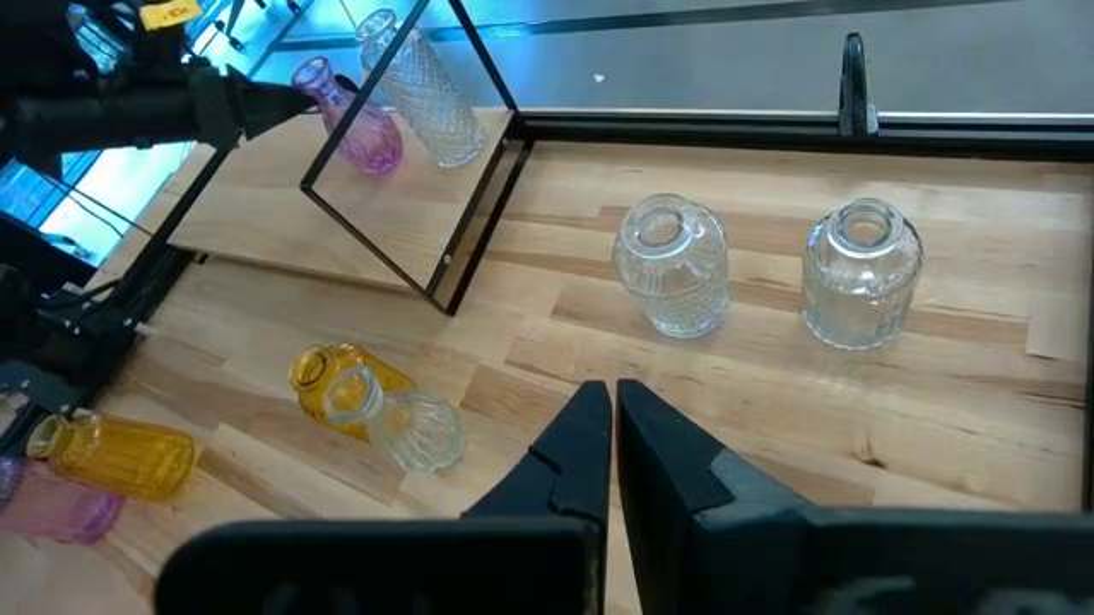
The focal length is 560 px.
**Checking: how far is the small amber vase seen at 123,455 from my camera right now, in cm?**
It's about 46.5cm away.

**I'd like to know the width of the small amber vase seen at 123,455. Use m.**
That'd be about 0.056m.

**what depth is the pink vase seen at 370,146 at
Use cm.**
Roughly 50.5cm.

